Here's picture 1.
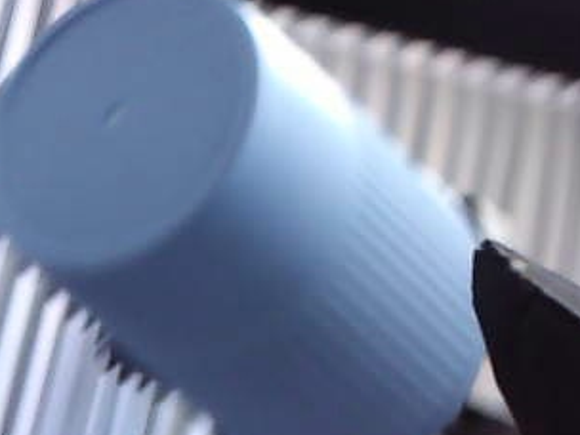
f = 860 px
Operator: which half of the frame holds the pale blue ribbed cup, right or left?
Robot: Left
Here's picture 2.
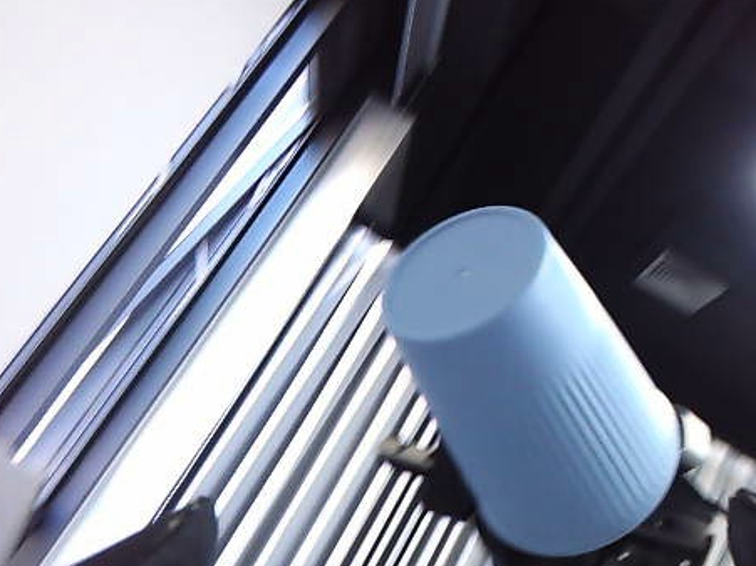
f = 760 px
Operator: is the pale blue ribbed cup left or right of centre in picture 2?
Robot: Right
